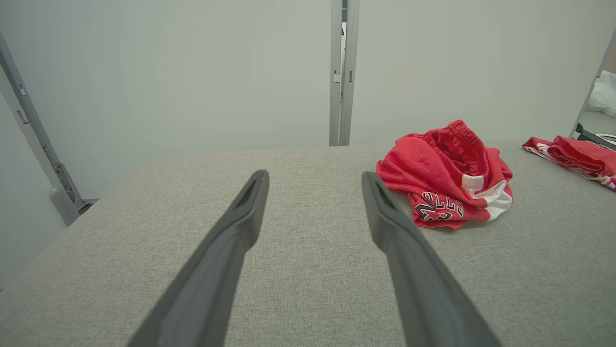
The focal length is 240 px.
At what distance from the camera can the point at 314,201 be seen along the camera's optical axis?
34.3cm

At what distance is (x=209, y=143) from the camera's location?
2.766 ft

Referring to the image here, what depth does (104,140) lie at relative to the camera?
0.807 metres

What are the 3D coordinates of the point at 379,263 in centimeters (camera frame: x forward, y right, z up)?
(25.3, 7.8, -10.7)

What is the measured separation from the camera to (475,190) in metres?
0.281

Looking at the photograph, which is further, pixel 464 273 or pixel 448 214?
pixel 448 214

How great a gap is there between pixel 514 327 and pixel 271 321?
21.9 cm

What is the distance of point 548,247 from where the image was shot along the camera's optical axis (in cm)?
26.3

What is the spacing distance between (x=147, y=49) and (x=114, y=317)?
750 millimetres

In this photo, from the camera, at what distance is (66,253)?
0.281 m

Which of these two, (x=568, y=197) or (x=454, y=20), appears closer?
(x=568, y=197)

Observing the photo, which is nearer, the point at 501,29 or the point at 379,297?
the point at 379,297

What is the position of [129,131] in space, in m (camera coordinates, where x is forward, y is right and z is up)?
(0.800, -0.620, 0.119)

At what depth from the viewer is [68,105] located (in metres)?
0.741

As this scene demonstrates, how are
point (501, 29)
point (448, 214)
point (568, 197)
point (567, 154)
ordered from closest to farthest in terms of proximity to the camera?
1. point (448, 214)
2. point (568, 197)
3. point (567, 154)
4. point (501, 29)

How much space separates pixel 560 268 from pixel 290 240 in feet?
0.992

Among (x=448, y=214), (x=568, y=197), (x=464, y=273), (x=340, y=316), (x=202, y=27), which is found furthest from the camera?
(x=202, y=27)

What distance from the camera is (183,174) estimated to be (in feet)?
1.459

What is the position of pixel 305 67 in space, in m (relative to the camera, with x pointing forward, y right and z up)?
(0.750, -0.007, 0.316)

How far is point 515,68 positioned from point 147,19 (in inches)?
47.42

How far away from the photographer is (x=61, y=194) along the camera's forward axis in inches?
25.93

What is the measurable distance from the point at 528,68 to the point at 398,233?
1107mm

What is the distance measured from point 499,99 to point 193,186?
1.051 metres
